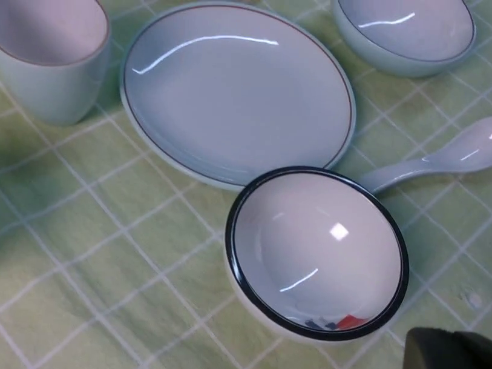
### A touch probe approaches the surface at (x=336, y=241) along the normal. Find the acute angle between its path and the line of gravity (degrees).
~37°

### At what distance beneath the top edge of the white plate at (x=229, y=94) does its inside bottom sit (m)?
~0.013 m

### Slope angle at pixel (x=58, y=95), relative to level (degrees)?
~78°

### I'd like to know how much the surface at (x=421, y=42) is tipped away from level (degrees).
~1°

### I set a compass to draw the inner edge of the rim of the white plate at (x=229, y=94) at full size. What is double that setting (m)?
~0.163 m

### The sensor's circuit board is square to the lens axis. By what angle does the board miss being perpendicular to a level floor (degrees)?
~55°

